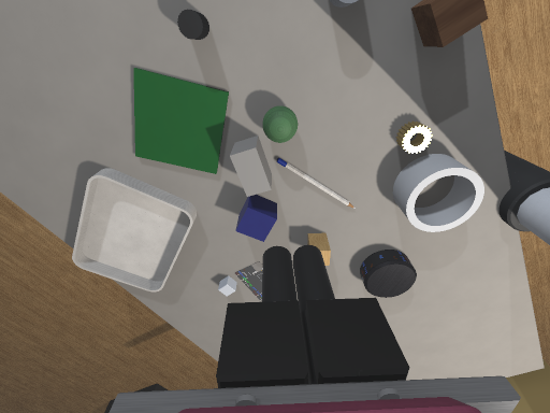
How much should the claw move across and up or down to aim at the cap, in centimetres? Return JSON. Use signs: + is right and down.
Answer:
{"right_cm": -8.3, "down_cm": -12.1}
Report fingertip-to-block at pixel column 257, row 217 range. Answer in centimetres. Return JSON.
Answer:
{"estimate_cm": 24.1}
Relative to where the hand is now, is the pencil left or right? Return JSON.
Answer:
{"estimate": "right"}
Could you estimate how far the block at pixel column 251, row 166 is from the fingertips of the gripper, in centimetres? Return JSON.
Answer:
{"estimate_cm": 21.1}
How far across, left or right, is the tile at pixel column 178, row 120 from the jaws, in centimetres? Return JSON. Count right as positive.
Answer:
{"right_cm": -12.1}
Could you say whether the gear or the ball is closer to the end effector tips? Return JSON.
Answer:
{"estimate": "ball"}
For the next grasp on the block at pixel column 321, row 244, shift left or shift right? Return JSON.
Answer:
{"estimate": "right"}
